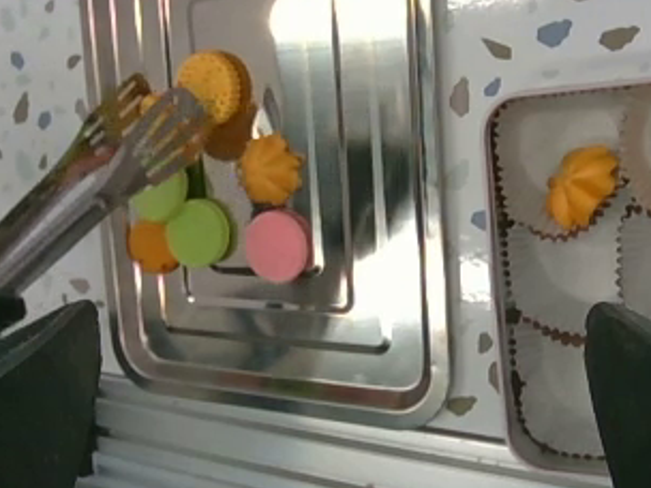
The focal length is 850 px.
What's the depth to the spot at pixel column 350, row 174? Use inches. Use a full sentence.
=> Looking through the camera, the spot at pixel column 350, row 174 is about 19.4 inches away.
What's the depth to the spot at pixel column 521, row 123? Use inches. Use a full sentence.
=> Looking through the camera, the spot at pixel column 521, row 123 is about 16.7 inches away.
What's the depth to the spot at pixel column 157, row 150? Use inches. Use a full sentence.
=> Looking through the camera, the spot at pixel column 157, row 150 is about 19.0 inches away.
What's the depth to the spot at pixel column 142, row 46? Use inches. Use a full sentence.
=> Looking through the camera, the spot at pixel column 142, row 46 is about 22.0 inches away.
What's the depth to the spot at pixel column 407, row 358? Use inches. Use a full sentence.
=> Looking through the camera, the spot at pixel column 407, row 358 is about 19.3 inches away.
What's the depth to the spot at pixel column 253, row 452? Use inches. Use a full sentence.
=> Looking through the camera, the spot at pixel column 253, row 452 is about 22.1 inches away.
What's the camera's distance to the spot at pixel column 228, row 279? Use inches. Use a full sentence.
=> Relative to the camera, the spot at pixel column 228, row 279 sits at a depth of 21.7 inches.
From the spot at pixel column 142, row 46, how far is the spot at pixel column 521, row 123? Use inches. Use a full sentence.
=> From the spot at pixel column 142, row 46 to the spot at pixel column 521, row 123 it is 10.6 inches.
